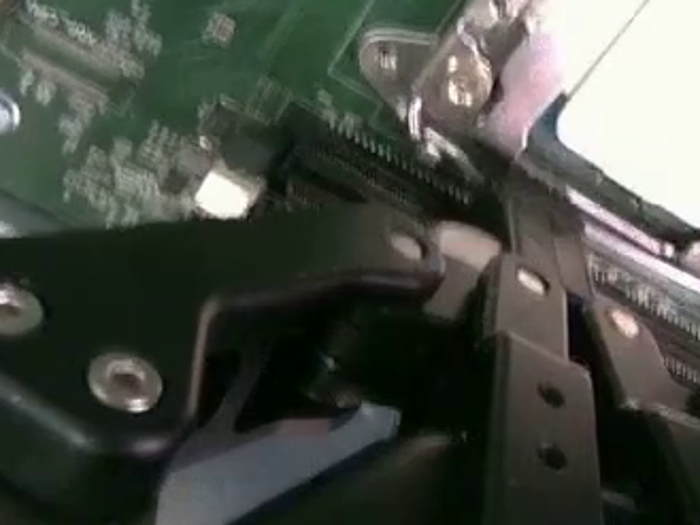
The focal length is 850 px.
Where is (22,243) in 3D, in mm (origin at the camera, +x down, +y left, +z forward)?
(-2, 32, 87)

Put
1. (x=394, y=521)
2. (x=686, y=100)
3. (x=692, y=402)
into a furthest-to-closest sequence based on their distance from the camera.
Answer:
1. (x=686, y=100)
2. (x=692, y=402)
3. (x=394, y=521)

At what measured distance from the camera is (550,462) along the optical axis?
3.35 inches

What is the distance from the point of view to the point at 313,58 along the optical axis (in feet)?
0.482

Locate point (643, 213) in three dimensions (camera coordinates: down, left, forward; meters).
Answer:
(-0.009, -0.056, 0.154)

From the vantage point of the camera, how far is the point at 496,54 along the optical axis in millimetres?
138

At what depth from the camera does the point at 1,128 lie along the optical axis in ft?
0.523

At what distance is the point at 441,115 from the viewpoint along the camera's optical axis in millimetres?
146

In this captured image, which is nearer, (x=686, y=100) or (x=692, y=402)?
(x=692, y=402)

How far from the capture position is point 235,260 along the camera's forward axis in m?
0.098

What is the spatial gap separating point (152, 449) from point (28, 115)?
0.104 metres

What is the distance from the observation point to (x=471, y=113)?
0.474 feet

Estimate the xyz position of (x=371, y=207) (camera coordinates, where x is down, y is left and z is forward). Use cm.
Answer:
(-0.8, -0.3, 12.0)

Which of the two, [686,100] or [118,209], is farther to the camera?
[118,209]

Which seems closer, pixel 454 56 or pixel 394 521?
pixel 394 521

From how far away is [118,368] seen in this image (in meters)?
0.078

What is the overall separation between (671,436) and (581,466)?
0.018 meters

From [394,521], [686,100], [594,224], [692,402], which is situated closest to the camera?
[394,521]

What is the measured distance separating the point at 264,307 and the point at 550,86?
0.069 meters

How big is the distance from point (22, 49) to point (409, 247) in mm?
80

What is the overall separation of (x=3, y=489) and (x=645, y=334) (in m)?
0.090

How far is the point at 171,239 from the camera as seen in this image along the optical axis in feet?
0.316
